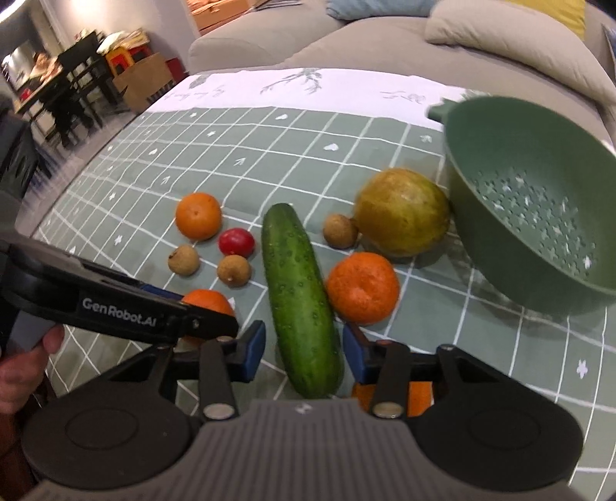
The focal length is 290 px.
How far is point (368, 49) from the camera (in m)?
0.47
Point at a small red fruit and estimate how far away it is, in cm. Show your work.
Location: (236, 241)
Edges: (218, 239), (255, 244)
Apparent size = sqrt((255 - 218)^2 + (244 - 239)^2) = 37 px
True size: about 3.2 cm
Depth = focal length * true size / apparent size = 290 * 3.2 / 37 = 25.1 cm
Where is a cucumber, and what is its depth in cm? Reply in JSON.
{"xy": [308, 340], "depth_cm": 16.4}
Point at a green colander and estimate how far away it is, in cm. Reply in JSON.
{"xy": [533, 183], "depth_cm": 21.7}
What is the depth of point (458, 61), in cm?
38.6
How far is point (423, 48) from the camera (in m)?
0.43
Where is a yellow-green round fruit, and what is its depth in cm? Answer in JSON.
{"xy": [400, 211], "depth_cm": 17.0}
